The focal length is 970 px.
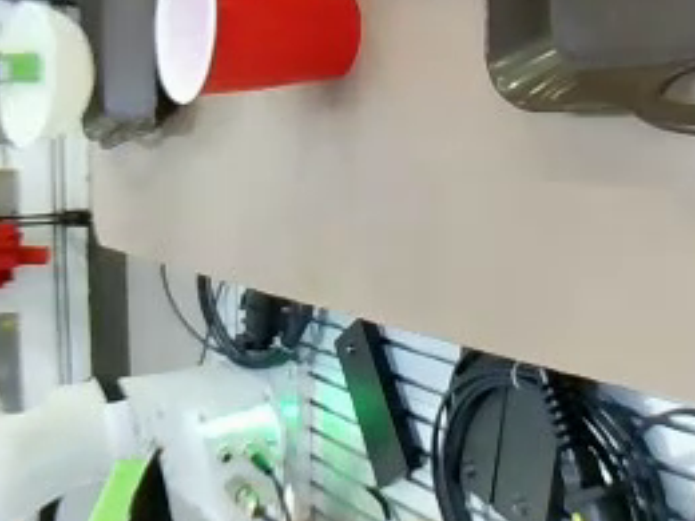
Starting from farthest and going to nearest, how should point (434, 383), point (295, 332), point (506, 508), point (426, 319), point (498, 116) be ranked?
point (295, 332), point (434, 383), point (506, 508), point (426, 319), point (498, 116)

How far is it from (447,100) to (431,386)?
1.173 ft

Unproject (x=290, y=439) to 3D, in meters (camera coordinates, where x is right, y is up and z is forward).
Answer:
(-0.062, -0.191, 1.024)

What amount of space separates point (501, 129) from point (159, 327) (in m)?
3.694

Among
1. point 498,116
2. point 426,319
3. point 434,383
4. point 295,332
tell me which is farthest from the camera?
point 295,332

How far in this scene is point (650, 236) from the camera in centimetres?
39.7

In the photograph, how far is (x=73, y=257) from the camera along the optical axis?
4.162 metres

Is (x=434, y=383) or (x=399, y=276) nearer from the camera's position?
(x=399, y=276)

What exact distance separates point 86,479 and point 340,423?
0.902 ft

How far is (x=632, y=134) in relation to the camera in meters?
0.403

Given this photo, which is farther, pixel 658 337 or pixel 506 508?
pixel 506 508

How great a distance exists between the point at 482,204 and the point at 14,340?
393.3cm

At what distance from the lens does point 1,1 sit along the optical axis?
3.718 metres

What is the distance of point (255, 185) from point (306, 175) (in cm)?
9.0

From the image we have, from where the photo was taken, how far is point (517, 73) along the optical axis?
1.428 feet

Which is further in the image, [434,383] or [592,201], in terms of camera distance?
[434,383]

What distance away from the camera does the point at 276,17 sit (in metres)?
0.559

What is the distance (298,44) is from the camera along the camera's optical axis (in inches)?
22.66

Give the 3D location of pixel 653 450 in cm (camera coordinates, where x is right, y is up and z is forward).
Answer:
(19.5, -12.4, 59.6)

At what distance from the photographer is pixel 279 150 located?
0.709 meters

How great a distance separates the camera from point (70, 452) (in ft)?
3.129

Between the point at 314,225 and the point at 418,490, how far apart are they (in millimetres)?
295

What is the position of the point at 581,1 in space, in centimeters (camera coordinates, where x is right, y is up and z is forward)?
(10.5, 11.6, 41.6)
